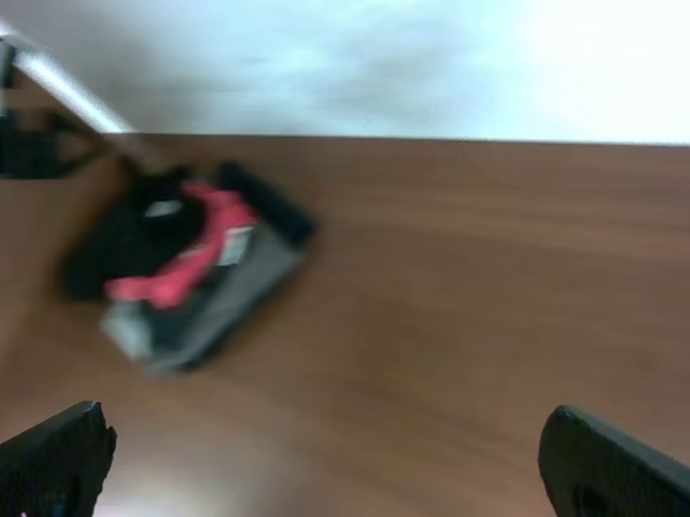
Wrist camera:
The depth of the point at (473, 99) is 0.605 m.
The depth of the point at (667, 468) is 0.068 m.
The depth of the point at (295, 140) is 0.834 m.
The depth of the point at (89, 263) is 0.687 m.
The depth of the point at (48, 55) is 0.881 m.
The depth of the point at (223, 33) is 0.655 m.
